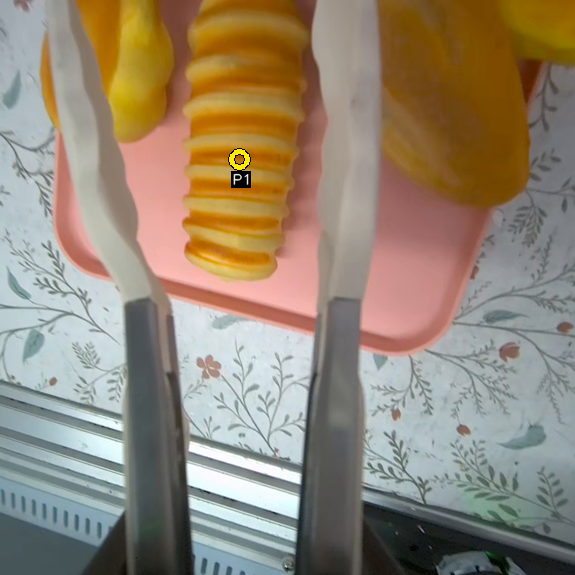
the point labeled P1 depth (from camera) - 17.8 centimeters
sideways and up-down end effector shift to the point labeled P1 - right: 0.1 centimeters; up: 6.8 centimeters
